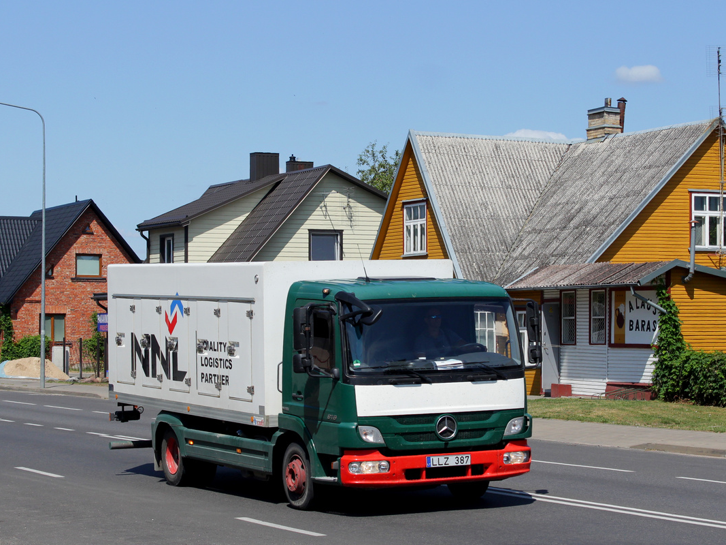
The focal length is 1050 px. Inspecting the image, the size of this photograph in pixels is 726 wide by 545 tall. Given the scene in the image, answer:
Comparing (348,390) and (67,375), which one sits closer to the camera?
(348,390)

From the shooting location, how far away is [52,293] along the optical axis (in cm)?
5242

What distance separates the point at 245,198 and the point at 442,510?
3430 cm

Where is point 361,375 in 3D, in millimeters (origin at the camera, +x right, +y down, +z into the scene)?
(-13, 978, 9954)

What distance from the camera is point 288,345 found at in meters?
10.9

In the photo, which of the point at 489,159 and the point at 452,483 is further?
the point at 489,159

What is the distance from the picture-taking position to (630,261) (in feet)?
93.0

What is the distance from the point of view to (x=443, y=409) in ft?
33.2

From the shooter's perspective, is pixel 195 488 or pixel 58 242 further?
pixel 58 242

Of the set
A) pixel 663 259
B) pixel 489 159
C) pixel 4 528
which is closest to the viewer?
pixel 4 528

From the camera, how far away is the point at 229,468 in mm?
14925

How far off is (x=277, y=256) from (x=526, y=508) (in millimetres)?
31671

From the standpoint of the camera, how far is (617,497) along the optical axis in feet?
38.1

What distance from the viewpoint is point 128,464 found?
15.2m

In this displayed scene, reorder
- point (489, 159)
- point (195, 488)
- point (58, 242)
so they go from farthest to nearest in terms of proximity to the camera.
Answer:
point (58, 242) → point (489, 159) → point (195, 488)

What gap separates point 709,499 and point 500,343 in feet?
10.1

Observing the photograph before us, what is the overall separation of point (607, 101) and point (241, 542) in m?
28.3

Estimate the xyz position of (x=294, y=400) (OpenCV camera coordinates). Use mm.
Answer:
(-707, 1319, 10774)

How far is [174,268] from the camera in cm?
1279

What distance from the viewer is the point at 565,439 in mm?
18542

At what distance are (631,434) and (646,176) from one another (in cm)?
1174

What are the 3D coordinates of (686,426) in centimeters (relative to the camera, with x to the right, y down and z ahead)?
(601, 286, 1954)

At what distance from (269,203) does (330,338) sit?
33.8 m
